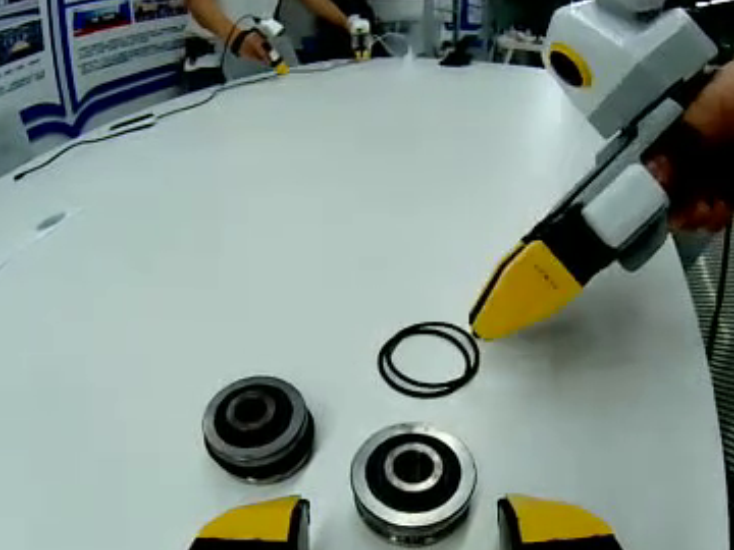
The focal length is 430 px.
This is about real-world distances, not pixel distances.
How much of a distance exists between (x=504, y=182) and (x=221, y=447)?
33.6 centimetres

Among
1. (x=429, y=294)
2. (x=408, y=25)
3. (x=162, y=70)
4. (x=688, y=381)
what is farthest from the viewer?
(x=408, y=25)

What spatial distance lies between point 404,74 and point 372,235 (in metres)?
0.927

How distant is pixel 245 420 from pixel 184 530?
2.00 inches

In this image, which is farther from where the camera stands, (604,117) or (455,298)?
(455,298)

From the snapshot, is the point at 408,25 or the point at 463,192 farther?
the point at 408,25

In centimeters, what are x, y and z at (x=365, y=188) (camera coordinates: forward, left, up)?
(38.5, 0.1, 7.8)

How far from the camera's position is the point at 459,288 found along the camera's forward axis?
0.814 ft

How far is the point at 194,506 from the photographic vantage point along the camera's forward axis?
0.140 m

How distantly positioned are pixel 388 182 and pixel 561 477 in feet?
1.003

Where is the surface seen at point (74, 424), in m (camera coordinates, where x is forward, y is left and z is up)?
(0.173, 0.150, -0.072)

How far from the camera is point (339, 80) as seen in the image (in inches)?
40.71

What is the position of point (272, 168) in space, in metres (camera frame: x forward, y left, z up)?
(0.453, 0.103, 0.116)

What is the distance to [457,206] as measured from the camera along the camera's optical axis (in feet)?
1.119

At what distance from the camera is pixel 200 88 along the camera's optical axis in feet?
4.811

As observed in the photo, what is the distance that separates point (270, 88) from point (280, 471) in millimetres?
1032

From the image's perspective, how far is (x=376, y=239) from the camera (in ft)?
0.995

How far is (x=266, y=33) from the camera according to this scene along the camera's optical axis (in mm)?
1103

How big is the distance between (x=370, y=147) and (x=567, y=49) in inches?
13.18

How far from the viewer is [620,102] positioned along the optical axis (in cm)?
16.7

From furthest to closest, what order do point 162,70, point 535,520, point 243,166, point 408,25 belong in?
point 408,25 → point 162,70 → point 243,166 → point 535,520

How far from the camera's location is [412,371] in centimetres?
19.5
